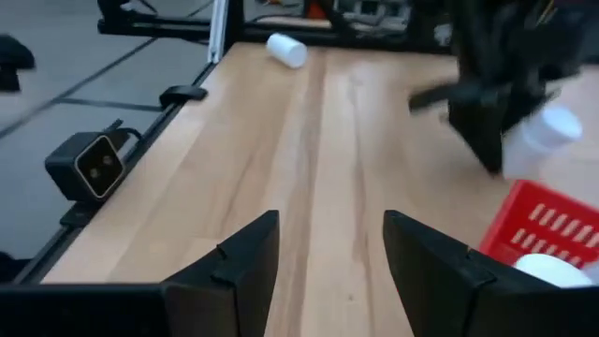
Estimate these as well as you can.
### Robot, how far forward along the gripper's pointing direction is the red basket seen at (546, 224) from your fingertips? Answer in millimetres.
98 millimetres

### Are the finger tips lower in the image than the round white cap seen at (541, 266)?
nope

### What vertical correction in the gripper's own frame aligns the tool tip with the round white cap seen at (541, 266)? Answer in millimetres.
39 millimetres down

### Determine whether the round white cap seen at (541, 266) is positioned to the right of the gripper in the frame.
yep

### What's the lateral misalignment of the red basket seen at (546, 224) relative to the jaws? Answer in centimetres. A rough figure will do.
17 centimetres to the right

